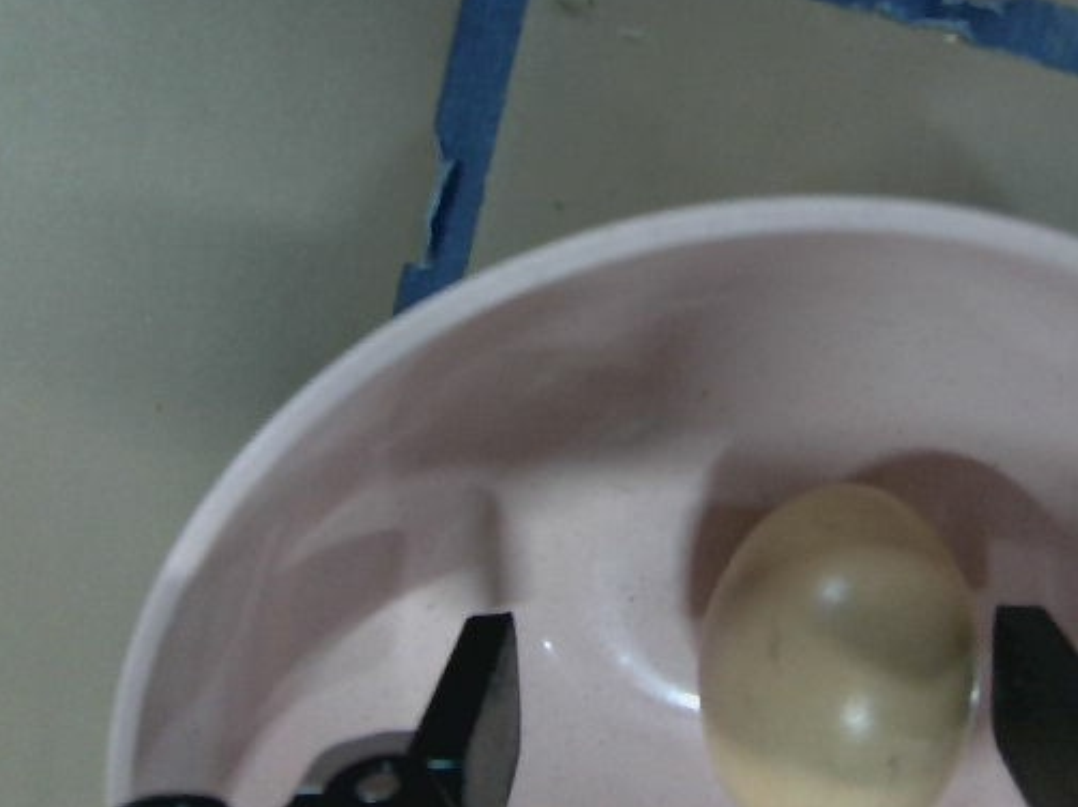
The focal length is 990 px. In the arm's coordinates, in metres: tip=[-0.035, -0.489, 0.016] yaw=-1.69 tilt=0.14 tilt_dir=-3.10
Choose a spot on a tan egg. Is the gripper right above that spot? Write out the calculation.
Tan egg: pixel (840, 642)
Going straight down, the gripper lands at: (750, 655)
Gap right in the picture ≈ 0.010 m
Gap up in the picture ≈ 0.014 m
Picture right, in the arm's axes = (cos(yaw), sin(yaw)) = (cos(-1.69), sin(-1.69)) = (-0.119, -0.993)
Picture up, in the arm's axes = (-sin(yaw), cos(yaw)) = (0.993, -0.119)
Move = gap right × picture right + gap up × picture up = 0.010 × (-0.119, -0.993) + 0.014 × (0.993, -0.119) = (0.013, -0.012) m
New position = tip + move = (-0.035, -0.489) + (0.013, -0.012) = (-0.022, -0.501) m
Length of the move = √(0.013² + (-0.012)²) = 0.018 m
Lined up (within 0.02 m)? 0.018 < 0.02, so yes
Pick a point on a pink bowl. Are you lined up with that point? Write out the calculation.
Pink bowl: pixel (413, 428)
Going straight down, the gripper lands at: (750, 655)
Gap right in the picture ≈ -0.053 m
Gap up in the picture ≈ 0.039 m
Picture right, in the arm's axes = (cos(yaw), sin(yaw)) = (cos(-1.69), sin(-1.69)) = (-0.119, -0.993)
Picture up, in the arm's axes = (-sin(yaw), cos(yaw)) = (0.993, -0.119)
Move = gap right × picture right + gap up × picture up = -0.053 × (-0.119, -0.993) + 0.039 × (0.993, -0.119) = (0.045, 0.048) m
New position = tip + move = (-0.035, -0.489) + (0.045, 0.048) = (0.010, -0.441) m
Length of the move = √(0.045² + 0.048²) = 0.066 m
Lined up (within 0.02 m)? 0.066 ≥ 0.02, so no
